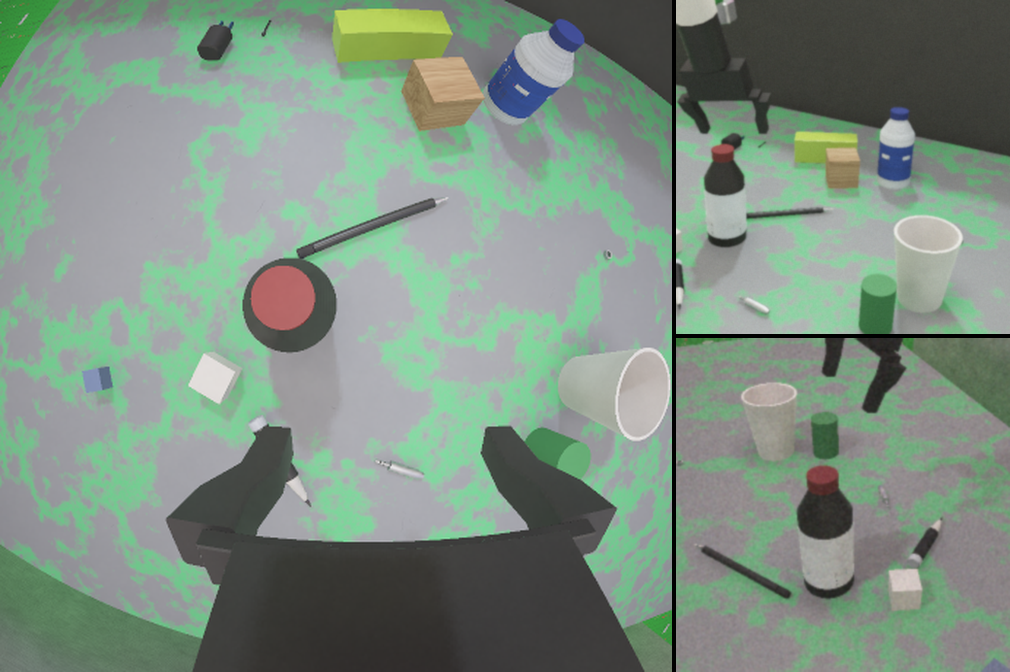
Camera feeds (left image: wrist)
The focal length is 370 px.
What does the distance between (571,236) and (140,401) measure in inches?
17.99

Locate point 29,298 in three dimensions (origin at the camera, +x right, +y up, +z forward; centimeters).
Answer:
(-32.2, 3.7, 29.4)

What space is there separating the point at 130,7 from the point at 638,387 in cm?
74.0

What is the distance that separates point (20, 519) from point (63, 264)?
1.013 feet

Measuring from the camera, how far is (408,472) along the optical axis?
306 mm

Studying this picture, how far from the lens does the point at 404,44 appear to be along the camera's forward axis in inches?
11.27

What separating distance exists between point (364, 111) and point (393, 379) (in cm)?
25.5

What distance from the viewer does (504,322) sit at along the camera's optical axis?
0.320 metres

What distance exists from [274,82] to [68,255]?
265mm

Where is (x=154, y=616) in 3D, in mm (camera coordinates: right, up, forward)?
(-217, -319, 302)

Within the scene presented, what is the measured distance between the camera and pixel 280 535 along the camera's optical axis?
310 millimetres

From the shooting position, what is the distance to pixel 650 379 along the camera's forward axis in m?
0.251

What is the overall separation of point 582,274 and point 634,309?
0.314 feet

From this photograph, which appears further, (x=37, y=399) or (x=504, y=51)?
(x=504, y=51)

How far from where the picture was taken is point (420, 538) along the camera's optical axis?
317 mm

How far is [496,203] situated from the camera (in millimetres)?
319

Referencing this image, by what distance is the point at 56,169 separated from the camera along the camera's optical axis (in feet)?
0.963

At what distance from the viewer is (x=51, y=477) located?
0.296 meters

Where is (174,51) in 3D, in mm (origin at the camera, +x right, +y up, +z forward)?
(-188, 312, 299)
